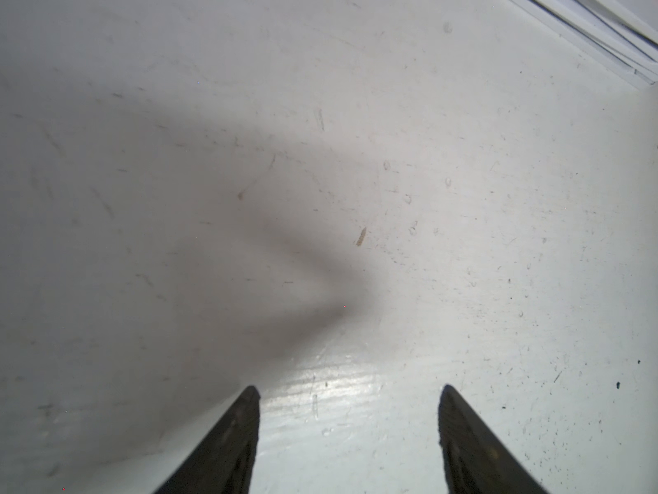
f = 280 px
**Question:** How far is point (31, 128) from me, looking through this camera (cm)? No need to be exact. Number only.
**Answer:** 8

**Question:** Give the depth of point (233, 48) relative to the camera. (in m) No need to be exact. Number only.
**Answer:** 0.10

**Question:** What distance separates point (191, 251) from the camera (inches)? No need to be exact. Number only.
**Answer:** 4

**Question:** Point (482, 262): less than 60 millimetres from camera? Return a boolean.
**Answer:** False

